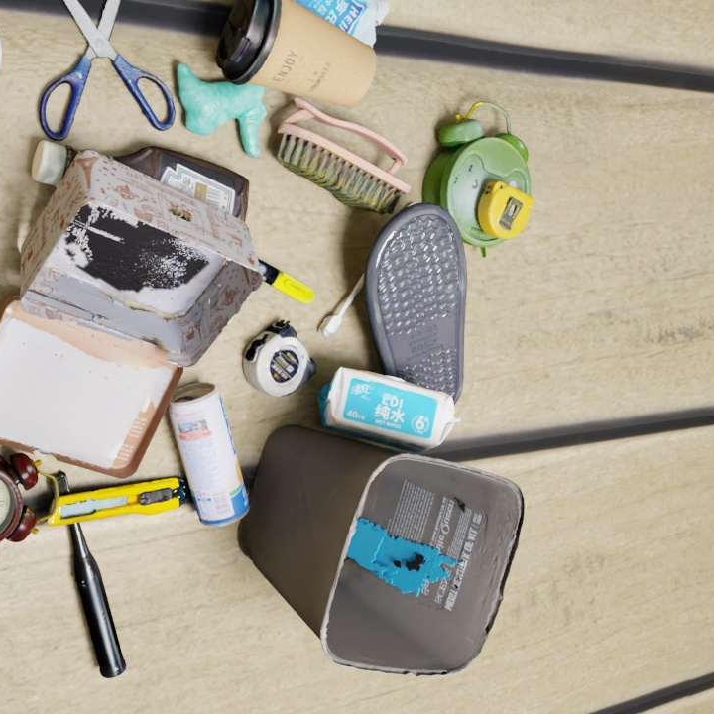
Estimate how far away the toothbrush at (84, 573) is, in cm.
86.9
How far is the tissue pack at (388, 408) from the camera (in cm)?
93.7
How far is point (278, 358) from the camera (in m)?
0.908
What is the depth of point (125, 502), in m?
0.861
